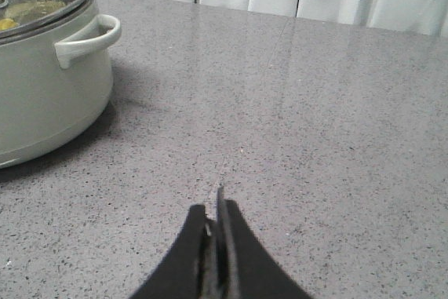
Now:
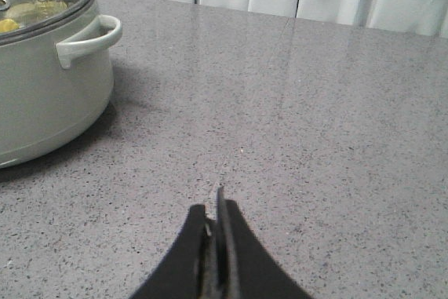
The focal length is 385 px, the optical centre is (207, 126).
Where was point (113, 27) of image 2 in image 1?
[112, 27]
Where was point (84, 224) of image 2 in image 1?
[83, 224]
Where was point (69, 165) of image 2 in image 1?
[68, 166]
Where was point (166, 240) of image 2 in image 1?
[166, 241]
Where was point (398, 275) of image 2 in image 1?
[398, 276]
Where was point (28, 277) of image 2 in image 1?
[27, 278]
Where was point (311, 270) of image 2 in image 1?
[312, 271]
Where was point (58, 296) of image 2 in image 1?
[57, 297]
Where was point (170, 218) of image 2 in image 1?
[170, 219]
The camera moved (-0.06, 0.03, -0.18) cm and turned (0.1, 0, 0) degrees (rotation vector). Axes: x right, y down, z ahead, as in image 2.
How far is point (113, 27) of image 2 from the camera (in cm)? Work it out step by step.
Same point in image 1: (112, 27)
Lens distortion: small
Corrected for the turn = (112, 27) rotated by (-0.1, 0, 0) degrees = (112, 28)
Disparity in x = 112 - 113 = -1 px, too small to triangulate
Depth by eye ≈ 37.9 cm
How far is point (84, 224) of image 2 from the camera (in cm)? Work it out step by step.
Same point in image 1: (83, 224)
Lens distortion: small
Corrected for the turn = (83, 224) rotated by (-0.1, 0, 0) degrees = (83, 225)
Disparity in x = 83 - 84 = -1 px, too small to triangulate
Depth by eye ≈ 33.3 cm
